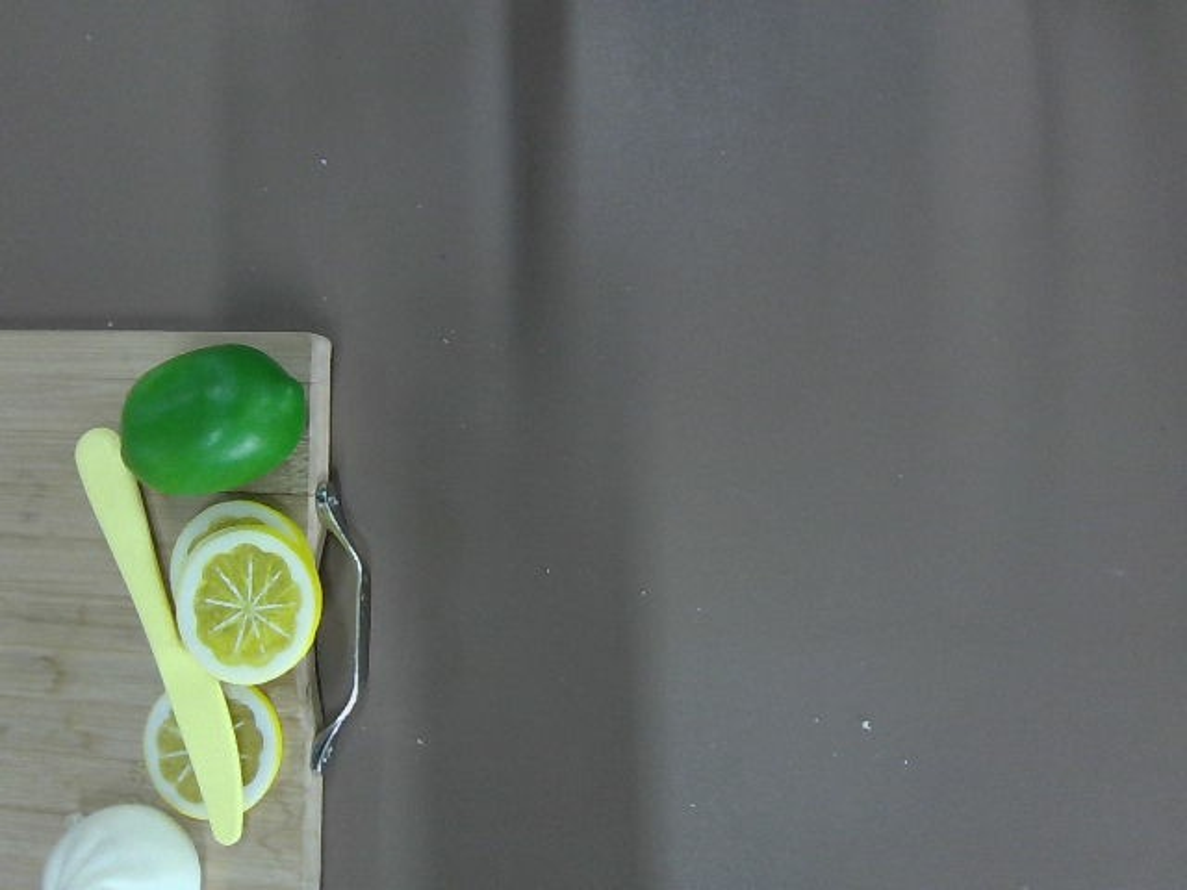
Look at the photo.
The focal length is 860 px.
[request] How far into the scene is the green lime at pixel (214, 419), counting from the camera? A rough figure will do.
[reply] 0.30 m.
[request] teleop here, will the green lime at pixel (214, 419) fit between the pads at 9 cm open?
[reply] Yes.
